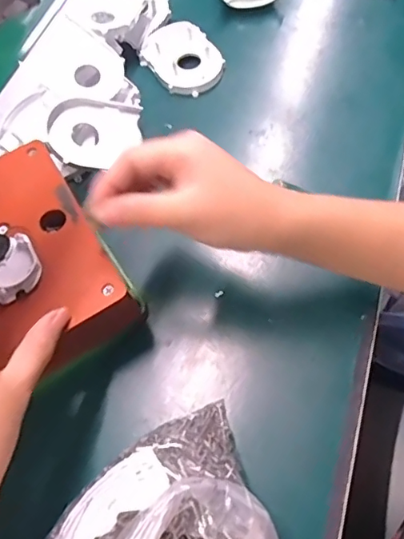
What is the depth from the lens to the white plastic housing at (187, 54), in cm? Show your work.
Edge pixels: (155, 31), (213, 87)
True span parallel to the image plane ≈ 8.0 cm
Apparent span = √((213 − 155)² + (87 − 31)²) = 81 px
Focal length ≈ 520 px
Distance from the camera = focal length × true span / apparent span = 520 × 8.0 / 81 = 51.4 cm
